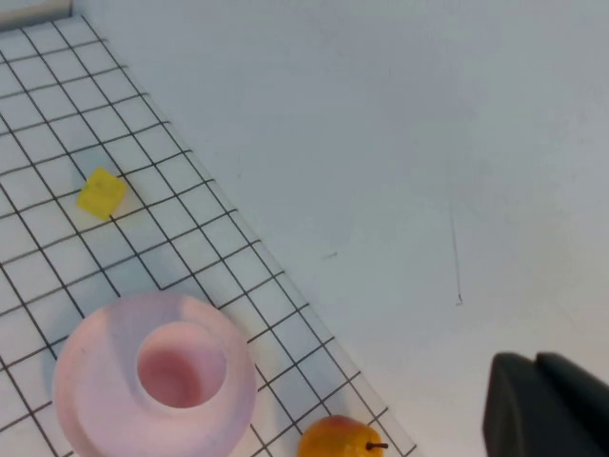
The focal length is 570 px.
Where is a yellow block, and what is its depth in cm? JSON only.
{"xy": [101, 193], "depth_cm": 62.1}
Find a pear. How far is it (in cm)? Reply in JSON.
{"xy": [335, 441], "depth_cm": 53.7}
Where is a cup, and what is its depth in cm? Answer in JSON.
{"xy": [179, 366], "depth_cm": 54.5}
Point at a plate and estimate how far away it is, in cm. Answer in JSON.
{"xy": [81, 372], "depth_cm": 53.8}
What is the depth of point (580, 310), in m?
0.409
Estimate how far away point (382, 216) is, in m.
0.517
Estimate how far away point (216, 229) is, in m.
0.679
